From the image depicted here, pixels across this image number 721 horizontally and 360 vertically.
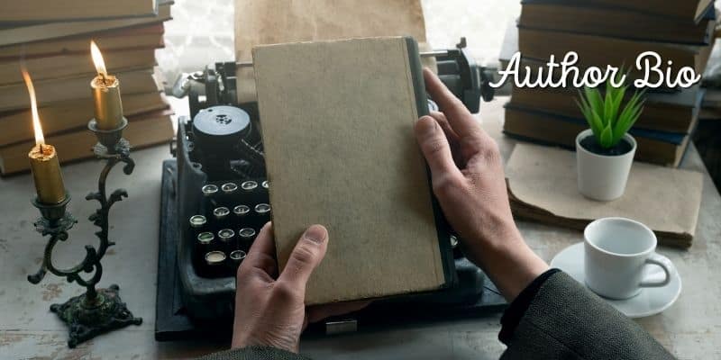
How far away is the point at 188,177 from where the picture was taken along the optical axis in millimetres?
1016

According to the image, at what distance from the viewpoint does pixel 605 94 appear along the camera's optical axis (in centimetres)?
123

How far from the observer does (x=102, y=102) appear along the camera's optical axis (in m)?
0.83

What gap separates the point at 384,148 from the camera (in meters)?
0.82

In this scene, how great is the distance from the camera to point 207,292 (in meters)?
0.90

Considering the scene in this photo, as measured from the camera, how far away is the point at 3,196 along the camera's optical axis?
1.19m

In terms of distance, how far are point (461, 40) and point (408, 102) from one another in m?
0.38

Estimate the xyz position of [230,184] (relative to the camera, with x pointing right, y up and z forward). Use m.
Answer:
(-0.17, -0.01, 1.02)

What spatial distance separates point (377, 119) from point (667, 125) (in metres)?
0.60

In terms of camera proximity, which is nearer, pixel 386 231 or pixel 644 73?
pixel 386 231

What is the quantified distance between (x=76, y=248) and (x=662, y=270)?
770mm

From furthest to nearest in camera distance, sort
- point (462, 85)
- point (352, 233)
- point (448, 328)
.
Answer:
point (462, 85) → point (448, 328) → point (352, 233)

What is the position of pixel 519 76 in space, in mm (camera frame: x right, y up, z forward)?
(254, 165, 1278)

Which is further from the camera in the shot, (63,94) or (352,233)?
(63,94)

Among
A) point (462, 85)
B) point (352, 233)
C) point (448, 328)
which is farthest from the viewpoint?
point (462, 85)

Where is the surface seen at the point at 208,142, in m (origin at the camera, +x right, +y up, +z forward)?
(-0.20, 0.05, 1.04)

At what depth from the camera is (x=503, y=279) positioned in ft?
2.81

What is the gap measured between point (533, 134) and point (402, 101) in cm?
53

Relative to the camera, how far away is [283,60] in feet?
2.72

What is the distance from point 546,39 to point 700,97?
0.30 metres

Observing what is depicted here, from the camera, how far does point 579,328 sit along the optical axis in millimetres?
765

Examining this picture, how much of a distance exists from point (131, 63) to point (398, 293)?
641 mm
